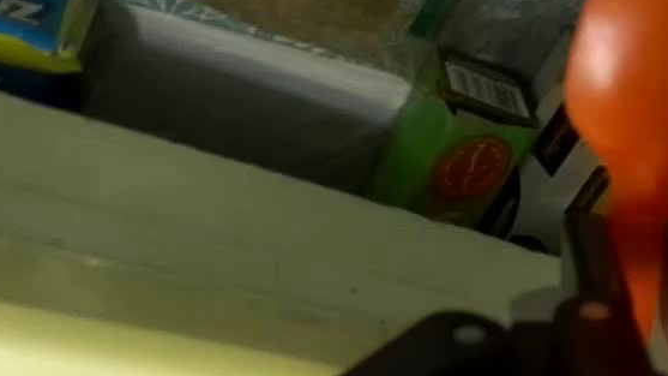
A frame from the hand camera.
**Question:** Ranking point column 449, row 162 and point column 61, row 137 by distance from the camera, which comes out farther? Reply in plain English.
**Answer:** I'd go with point column 449, row 162.

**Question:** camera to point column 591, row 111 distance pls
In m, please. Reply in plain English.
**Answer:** It's about 0.154 m away.

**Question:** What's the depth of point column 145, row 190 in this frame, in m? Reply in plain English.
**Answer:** I'd estimate 0.277 m.

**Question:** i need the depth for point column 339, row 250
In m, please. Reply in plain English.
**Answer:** Point column 339, row 250 sits about 0.291 m away.

